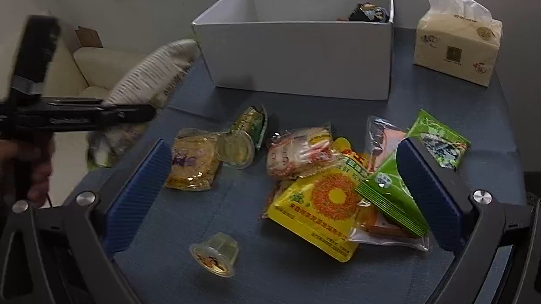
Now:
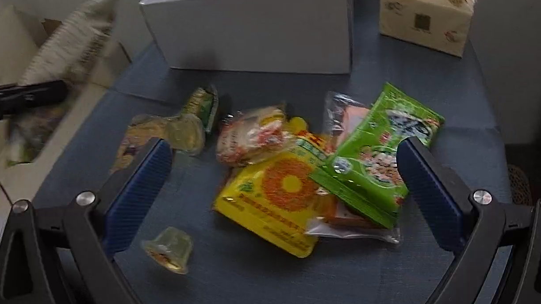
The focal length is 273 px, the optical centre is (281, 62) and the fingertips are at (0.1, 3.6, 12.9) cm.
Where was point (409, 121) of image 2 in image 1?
[440, 144]
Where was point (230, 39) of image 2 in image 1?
[278, 63]
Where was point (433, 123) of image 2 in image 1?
[461, 146]
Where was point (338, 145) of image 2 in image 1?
[377, 163]
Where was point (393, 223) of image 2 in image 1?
[424, 232]
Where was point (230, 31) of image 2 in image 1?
[280, 56]
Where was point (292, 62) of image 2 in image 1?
[336, 88]
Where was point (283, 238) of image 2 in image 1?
[329, 244]
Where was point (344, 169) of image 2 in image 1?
[385, 184]
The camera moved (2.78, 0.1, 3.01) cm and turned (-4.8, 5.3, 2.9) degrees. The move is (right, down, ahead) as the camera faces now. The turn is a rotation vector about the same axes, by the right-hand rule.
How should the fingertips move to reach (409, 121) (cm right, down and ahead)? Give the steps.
In image 1: (440, 144)
Lens distortion: too large to triangulate
Estimated depth ≈ 24.1 cm
Right of the camera ≈ 12.6 cm
Down from the camera ≈ 5.8 cm
Offset = (right, down, depth) - fingertips = (12.6, 5.8, 24.1) - (0.1, 3.6, 12.9) = (12.5, 2.2, 11.2) cm
Between the fingers? no
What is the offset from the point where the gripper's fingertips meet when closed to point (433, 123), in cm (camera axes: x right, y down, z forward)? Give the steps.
In image 1: (461, 146)
Lens distortion: too large to triangulate
Estimated depth ≈ 23.8 cm
Right of the camera ≈ 15.3 cm
Down from the camera ≈ 6.2 cm
Offset = (right, down, depth) - fingertips = (15.3, 6.2, 23.8) - (0.1, 3.6, 12.9) = (15.2, 2.6, 10.9) cm
Between the fingers? no
